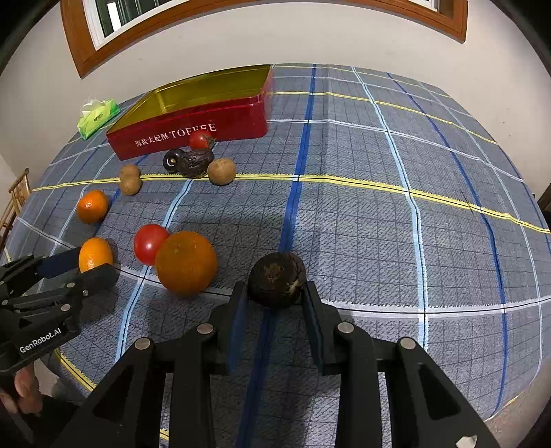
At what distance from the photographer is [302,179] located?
0.181 m

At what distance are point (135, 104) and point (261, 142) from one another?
263mm

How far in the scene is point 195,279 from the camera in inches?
4.62

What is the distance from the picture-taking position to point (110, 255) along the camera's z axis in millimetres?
141

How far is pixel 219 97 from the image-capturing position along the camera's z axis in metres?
0.319

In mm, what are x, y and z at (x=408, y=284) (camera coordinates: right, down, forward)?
(94, 35, 124)

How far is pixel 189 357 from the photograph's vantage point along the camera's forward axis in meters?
0.060

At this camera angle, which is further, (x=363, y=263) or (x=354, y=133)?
(x=354, y=133)

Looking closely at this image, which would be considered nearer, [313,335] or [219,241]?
[313,335]

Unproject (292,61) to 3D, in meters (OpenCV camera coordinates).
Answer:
(0.059, -0.559, 0.516)

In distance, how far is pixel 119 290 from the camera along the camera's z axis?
0.455 feet

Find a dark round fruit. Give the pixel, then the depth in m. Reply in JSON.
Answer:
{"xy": [277, 280], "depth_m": 0.112}

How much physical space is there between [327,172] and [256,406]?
191 millimetres

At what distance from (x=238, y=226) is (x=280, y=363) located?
102 millimetres

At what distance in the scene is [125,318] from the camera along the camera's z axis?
0.412 feet

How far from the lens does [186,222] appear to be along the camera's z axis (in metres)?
0.168

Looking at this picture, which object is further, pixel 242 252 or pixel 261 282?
pixel 242 252

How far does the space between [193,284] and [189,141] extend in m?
0.167
